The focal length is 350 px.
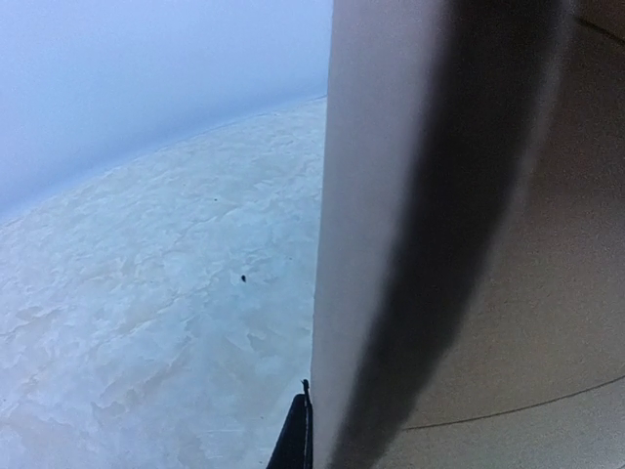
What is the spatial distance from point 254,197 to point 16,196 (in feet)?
1.102

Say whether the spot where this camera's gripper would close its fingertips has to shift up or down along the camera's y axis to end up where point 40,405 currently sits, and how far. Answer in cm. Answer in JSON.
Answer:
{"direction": "down", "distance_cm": 5.5}

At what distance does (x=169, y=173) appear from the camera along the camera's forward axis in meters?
0.394

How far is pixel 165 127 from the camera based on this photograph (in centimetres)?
48.8

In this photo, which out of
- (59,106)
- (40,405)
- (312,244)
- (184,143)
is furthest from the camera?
(184,143)

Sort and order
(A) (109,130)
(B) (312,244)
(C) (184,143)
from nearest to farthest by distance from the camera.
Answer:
(B) (312,244) → (A) (109,130) → (C) (184,143)

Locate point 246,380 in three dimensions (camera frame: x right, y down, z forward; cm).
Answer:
(-3.9, 8.4, 18.4)

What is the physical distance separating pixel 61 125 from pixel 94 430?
39.2 centimetres

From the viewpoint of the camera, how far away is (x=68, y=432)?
14.0cm

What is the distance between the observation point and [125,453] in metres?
0.139

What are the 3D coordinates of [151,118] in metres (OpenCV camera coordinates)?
(-0.245, -0.176, 0.464)

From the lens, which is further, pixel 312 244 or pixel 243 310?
pixel 312 244

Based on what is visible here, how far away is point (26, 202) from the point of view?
352 millimetres

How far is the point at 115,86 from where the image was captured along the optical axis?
0.395m

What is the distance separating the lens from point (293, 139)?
0.481m

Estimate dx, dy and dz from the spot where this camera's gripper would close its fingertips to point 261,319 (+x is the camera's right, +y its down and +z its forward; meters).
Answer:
(-0.036, 0.005, 0.128)

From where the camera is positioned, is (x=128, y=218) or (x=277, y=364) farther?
(x=128, y=218)

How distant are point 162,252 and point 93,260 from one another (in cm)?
6.8

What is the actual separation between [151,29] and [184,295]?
396 mm

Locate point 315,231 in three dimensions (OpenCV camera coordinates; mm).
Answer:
(2, -4, 303)

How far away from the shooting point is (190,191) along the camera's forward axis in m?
0.356

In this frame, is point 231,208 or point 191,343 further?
point 231,208

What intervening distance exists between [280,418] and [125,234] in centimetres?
22.6

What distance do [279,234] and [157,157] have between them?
0.823 feet

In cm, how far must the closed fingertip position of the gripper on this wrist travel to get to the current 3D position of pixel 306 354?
10.9

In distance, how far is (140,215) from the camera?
318 mm
